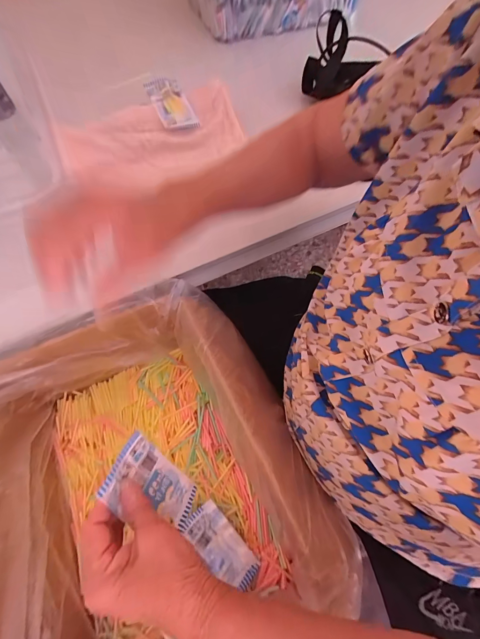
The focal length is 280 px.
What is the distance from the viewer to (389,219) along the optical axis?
0.234 m

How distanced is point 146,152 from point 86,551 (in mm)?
545

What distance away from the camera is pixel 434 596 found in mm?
289

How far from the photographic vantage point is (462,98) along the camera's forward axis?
0.190 m

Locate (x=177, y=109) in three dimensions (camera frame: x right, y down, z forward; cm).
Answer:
(-11.2, -37.6, 50.2)

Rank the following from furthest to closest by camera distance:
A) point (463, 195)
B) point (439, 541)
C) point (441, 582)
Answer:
point (441, 582)
point (439, 541)
point (463, 195)

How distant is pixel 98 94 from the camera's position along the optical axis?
923 millimetres

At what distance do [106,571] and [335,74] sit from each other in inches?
29.27

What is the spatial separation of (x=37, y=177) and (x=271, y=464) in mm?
662

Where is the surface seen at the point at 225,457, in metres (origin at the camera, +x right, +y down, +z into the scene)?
(-0.023, 0.213, 0.434)

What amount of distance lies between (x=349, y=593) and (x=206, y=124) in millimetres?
672

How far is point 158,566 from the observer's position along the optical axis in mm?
208

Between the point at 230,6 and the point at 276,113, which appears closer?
the point at 230,6

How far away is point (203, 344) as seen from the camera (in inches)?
13.36

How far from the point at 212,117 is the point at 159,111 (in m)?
0.091

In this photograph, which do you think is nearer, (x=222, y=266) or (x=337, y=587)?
(x=337, y=587)

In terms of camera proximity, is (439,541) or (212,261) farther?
(212,261)

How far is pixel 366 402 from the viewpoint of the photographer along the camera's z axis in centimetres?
25.4

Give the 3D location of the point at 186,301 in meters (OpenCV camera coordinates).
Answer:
(-0.069, -0.023, 0.364)

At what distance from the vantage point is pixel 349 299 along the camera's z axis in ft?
0.919

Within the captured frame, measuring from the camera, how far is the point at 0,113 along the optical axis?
534mm

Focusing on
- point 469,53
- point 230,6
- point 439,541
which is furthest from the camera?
point 230,6
